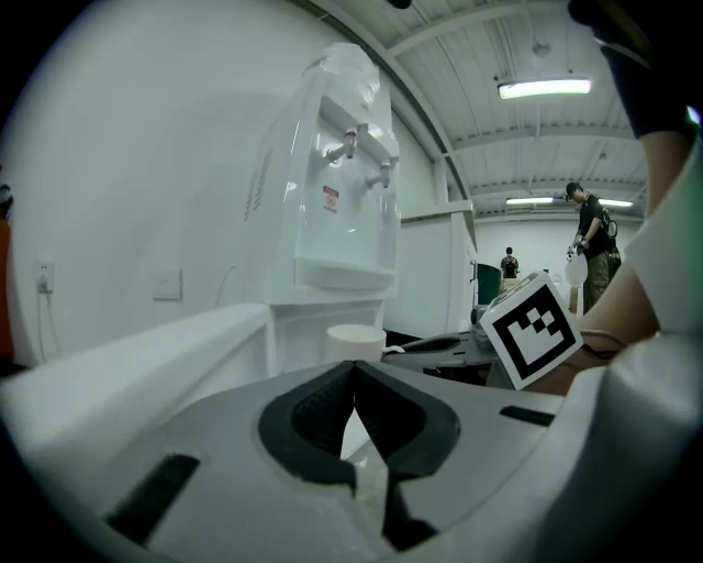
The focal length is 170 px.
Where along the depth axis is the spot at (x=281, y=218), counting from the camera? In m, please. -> 0.180 m.
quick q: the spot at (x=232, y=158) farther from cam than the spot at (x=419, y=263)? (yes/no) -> No.
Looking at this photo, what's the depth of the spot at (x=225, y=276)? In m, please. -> 0.438 m.
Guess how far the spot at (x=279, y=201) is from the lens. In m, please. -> 0.190 m.
